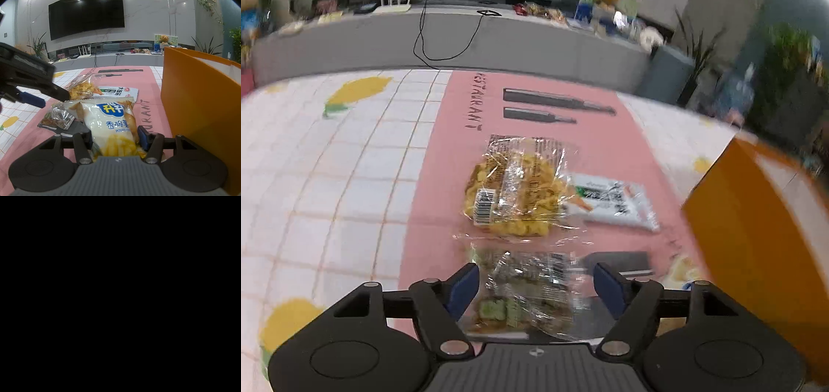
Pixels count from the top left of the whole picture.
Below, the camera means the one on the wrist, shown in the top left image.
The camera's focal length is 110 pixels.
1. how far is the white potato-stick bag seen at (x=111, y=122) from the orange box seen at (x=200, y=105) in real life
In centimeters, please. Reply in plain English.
I get 8.0 cm.
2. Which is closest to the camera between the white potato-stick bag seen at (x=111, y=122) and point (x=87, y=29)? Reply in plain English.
The white potato-stick bag seen at (x=111, y=122) is the nearer one.
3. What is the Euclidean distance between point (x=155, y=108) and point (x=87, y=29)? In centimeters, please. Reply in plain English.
Approximately 163.1 cm.
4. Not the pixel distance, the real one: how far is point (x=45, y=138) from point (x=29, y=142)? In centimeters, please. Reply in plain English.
Roughly 3.7 cm in a straight line.
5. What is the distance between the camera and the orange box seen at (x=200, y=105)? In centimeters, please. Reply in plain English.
Roughly 7.7 cm.
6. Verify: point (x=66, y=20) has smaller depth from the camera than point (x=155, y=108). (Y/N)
N.
